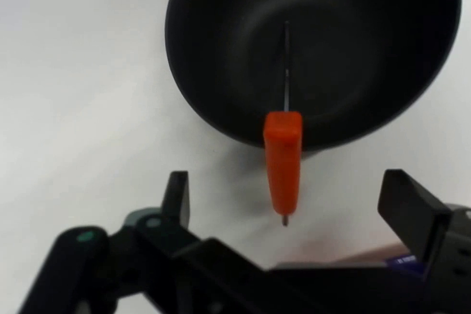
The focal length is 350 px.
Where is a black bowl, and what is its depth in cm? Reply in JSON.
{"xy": [370, 46], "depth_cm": 28.1}
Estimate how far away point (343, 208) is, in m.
0.265
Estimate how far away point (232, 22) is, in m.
0.301
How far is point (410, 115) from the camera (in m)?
0.273
